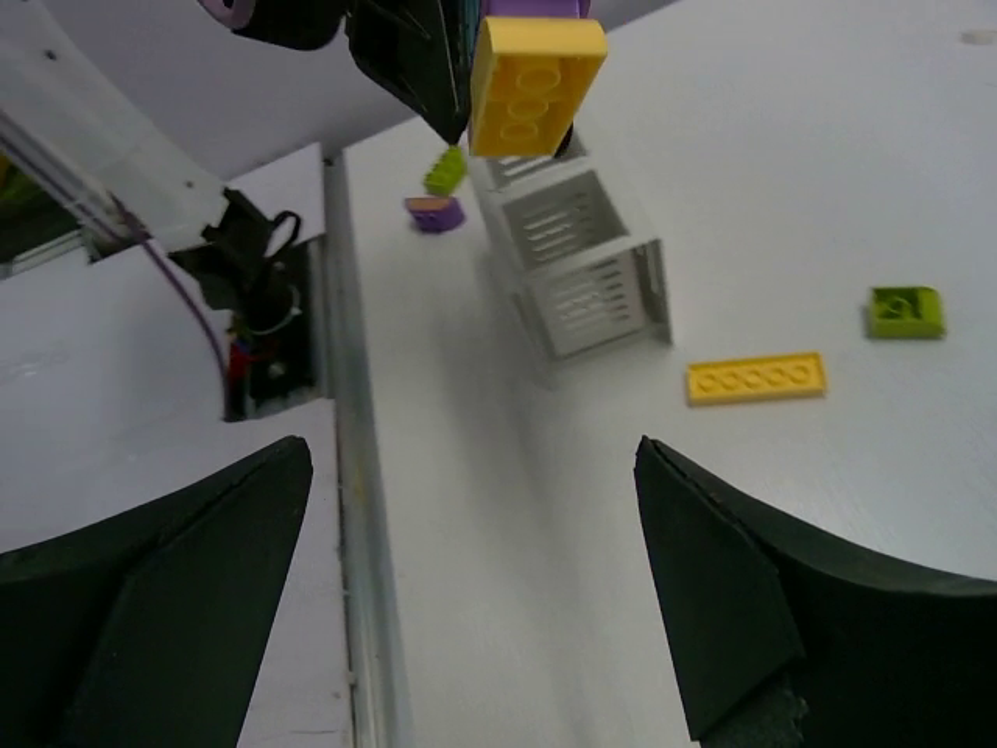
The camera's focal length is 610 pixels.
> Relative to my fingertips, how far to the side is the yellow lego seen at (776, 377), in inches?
Right by 8.3 inches
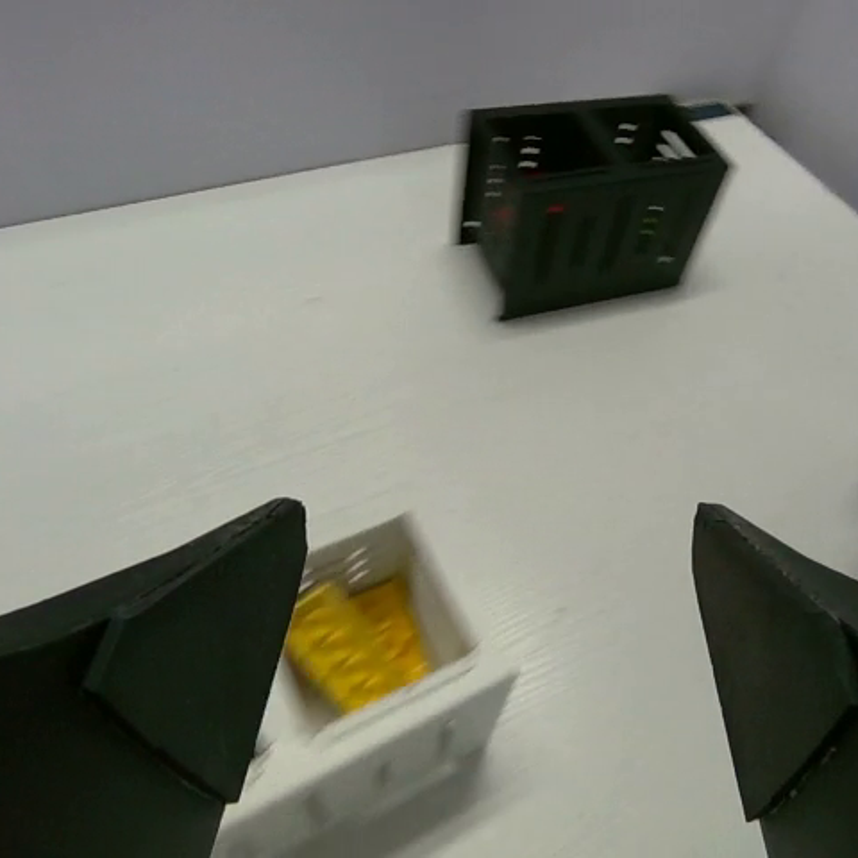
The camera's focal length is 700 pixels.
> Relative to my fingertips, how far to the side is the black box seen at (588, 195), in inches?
Right by 2.1 inches
